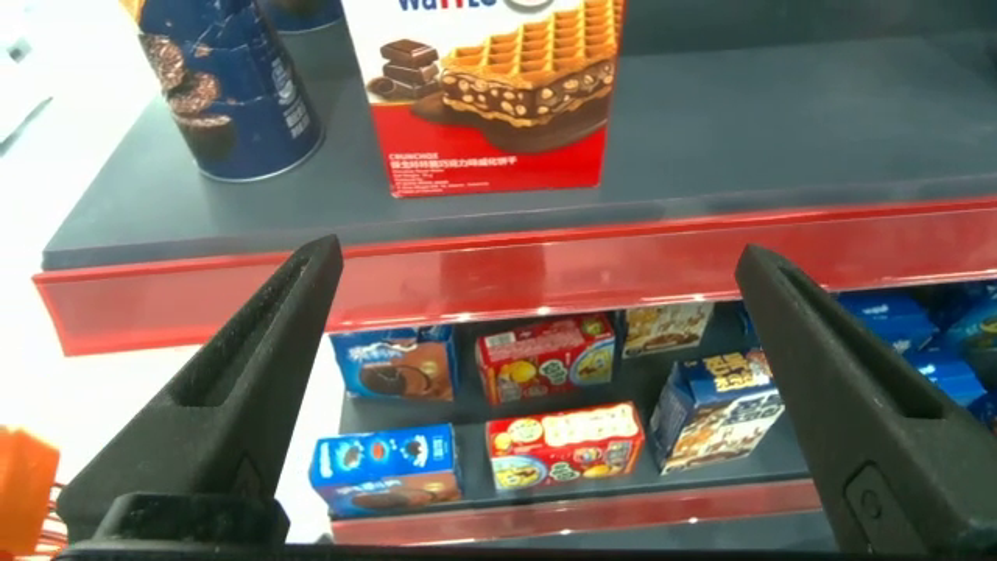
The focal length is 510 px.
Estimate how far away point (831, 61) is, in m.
0.29
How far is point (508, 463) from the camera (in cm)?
48.3
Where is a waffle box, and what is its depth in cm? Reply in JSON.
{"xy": [494, 86], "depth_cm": 19.3}
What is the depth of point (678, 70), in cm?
28.8
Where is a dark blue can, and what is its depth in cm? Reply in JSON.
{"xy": [232, 86], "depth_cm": 21.6}
